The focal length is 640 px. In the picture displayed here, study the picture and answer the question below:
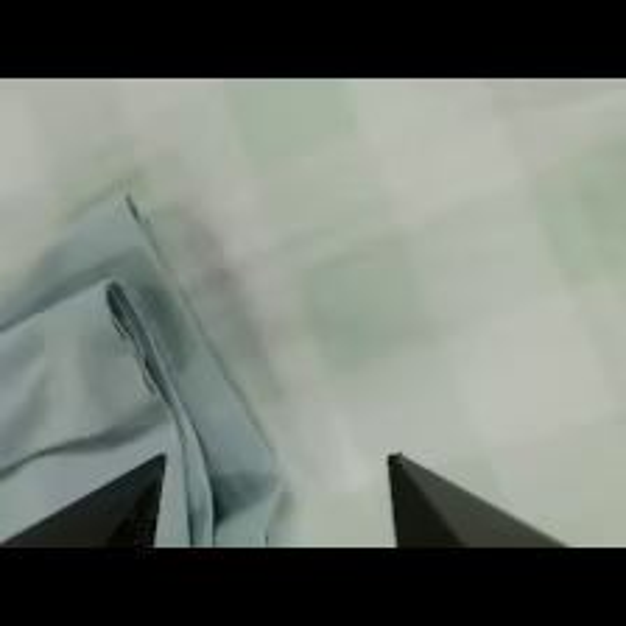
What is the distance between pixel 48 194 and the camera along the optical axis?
27.2cm

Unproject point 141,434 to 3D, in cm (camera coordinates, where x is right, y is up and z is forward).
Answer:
(-5.3, -3.5, 26.0)

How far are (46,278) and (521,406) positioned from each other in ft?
0.630

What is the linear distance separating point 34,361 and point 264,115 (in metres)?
0.138

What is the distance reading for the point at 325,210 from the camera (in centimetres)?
23.2

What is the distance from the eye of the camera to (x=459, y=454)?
0.220m

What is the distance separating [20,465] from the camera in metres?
0.280

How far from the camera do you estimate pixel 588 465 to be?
20.5 centimetres

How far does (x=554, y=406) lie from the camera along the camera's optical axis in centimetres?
20.9

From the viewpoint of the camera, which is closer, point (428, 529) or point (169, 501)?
point (428, 529)

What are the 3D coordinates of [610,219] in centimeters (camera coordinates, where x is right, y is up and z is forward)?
(10.6, 4.0, 20.2)

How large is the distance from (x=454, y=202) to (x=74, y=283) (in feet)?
0.503

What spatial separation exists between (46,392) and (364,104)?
0.171 m

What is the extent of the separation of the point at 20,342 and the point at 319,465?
0.138m

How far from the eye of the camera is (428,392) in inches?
8.78

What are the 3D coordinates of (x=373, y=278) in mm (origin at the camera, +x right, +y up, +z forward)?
(36, 25, 228)

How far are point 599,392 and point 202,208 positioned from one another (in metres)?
0.154

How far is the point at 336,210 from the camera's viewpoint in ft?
0.757

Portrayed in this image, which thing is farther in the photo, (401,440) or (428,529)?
(401,440)

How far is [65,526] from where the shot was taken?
0.455 ft
